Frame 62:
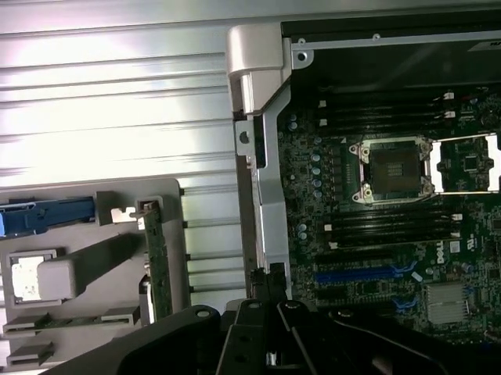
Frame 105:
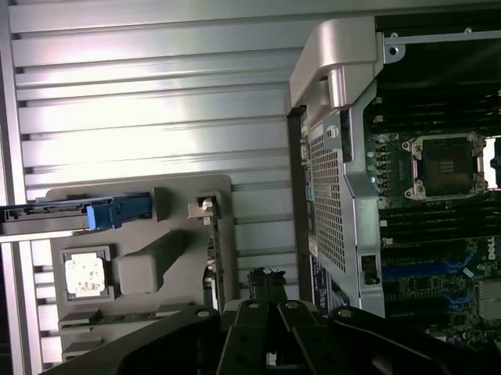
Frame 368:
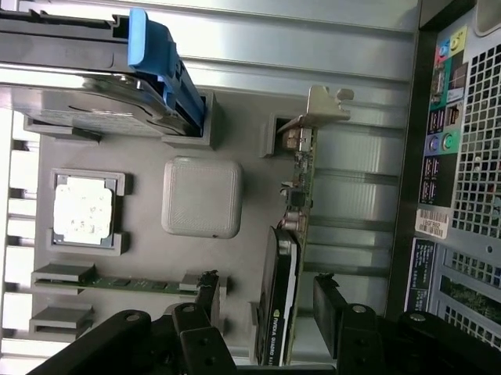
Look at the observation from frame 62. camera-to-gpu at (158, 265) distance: 31.2 cm
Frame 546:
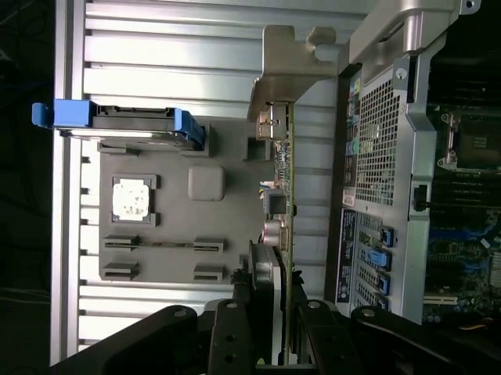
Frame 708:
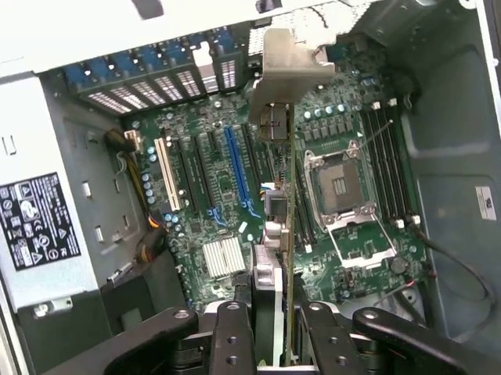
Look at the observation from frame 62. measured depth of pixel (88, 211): 31.4 cm
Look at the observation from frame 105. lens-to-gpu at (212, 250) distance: 29.0 cm
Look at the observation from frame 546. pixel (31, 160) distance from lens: 123.6 cm
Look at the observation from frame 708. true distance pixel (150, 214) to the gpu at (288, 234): 24.6 cm
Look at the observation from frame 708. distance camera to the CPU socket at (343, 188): 37.6 cm
